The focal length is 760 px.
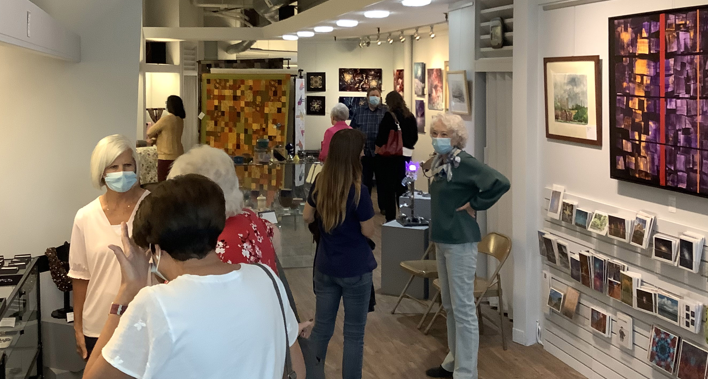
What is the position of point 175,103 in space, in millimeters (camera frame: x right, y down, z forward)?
(-2242, -1079, 9534)

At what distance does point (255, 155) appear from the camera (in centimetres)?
858

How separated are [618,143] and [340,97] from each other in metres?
11.6

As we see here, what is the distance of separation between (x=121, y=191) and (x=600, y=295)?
309 centimetres

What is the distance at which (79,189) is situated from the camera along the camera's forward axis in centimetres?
464

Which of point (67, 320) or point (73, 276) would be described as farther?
point (67, 320)

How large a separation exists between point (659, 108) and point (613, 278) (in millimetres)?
1076

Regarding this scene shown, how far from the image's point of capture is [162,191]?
6.04 feet

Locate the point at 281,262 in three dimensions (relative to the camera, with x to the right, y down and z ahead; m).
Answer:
(-0.76, 0.77, 8.03)

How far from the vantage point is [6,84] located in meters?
4.51

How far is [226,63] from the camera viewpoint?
1170cm

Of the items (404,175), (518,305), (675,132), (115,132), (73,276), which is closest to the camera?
(73,276)

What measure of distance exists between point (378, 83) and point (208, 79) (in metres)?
4.62

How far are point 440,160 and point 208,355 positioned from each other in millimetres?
3197

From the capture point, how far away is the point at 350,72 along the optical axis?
51.4 ft

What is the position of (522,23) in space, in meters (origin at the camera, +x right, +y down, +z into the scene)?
(1.19, -1.18, 5.42)

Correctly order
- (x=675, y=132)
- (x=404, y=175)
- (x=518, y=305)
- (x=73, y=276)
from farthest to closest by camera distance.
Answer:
(x=404, y=175) → (x=518, y=305) → (x=675, y=132) → (x=73, y=276)

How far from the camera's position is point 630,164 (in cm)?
439

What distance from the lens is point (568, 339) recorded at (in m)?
5.24

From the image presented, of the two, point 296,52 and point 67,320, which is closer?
point 67,320

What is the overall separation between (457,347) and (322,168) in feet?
4.85

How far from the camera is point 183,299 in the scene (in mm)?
1698

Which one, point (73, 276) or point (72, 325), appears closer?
point (73, 276)
